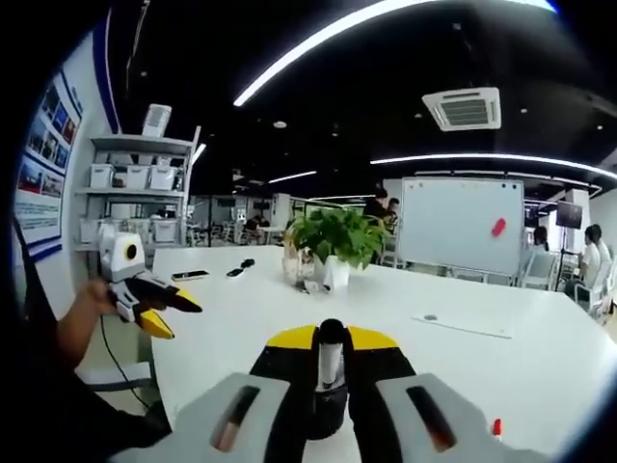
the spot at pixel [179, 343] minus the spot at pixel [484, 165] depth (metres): -3.08
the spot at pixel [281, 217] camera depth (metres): 5.59
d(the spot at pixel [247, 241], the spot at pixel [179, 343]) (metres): 5.51
